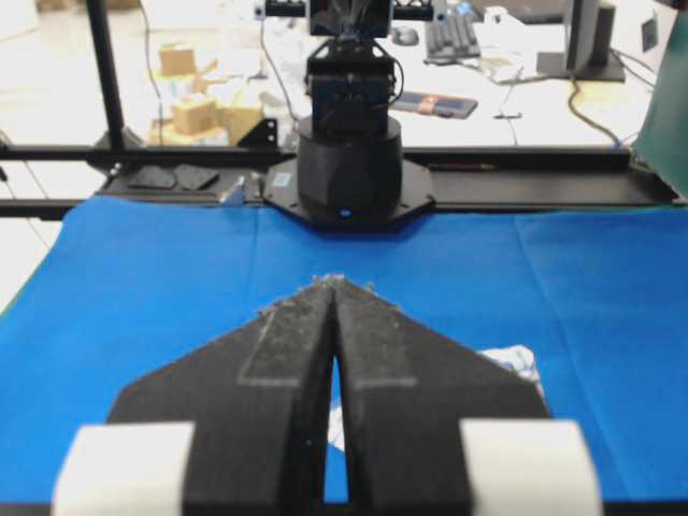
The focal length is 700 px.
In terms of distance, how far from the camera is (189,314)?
0.66 m

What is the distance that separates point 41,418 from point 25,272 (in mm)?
270

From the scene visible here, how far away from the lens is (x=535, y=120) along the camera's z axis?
1128 mm

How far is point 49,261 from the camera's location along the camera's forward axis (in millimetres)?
756

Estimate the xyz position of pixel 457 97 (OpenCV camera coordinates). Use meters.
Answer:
(0.210, -0.309, 1.252)

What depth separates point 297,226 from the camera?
0.82m

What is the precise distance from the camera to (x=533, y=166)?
973 mm

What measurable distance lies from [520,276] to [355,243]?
0.18m

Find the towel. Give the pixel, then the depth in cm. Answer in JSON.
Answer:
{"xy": [514, 359], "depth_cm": 59.0}

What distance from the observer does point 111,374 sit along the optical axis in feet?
1.93

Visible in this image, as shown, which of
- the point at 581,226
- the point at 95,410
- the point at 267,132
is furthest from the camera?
the point at 267,132

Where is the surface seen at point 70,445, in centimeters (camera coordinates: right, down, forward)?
(-20.0, 13.1, 51.9)

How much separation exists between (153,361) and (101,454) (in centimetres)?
55.0

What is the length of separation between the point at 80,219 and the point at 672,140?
0.71 metres

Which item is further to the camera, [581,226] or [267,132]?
[267,132]

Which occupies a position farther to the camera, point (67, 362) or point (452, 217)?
point (452, 217)

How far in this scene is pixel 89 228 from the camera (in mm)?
822

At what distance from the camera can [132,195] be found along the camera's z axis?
36.93 inches
